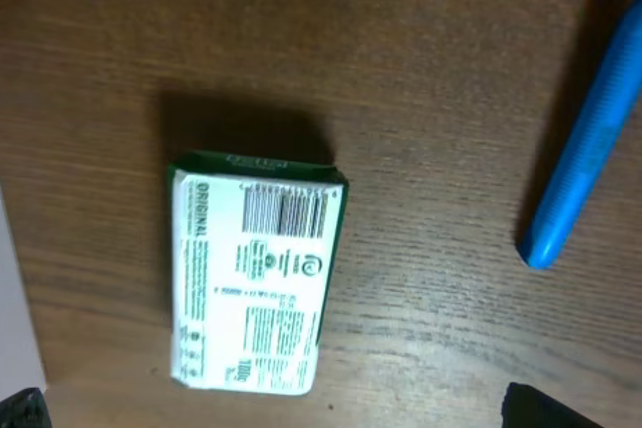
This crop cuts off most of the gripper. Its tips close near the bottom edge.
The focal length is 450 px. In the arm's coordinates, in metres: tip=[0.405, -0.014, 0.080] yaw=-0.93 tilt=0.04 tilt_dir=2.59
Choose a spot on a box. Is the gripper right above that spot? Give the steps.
Box: at (257, 206)
Where the gripper would land: (271, 276)
Offset right in the image ≈ -0.004 m
Offset up in the image ≈ 0.024 m
Image right, in the arm's axes = (cos(yaw), sin(yaw)) = (cos(-0.93), sin(-0.93)) = (0.598, -0.802)
Image up, in the arm's axes = (-sin(yaw), cos(yaw)) = (0.802, 0.598)
Move = offset right × image right + offset up × image up = -0.004 × (0.598, -0.802) + 0.024 × (0.802, 0.598) = (0.017, 0.018) m
Goal = tip + move = (0.405, -0.014) + (0.017, 0.018) = (0.422, 0.004) m
Length of the move = √(0.017² + 0.018²) = 0.025 m
Lined up (within 0.02 m)? 0.025 ≥ 0.02, so no
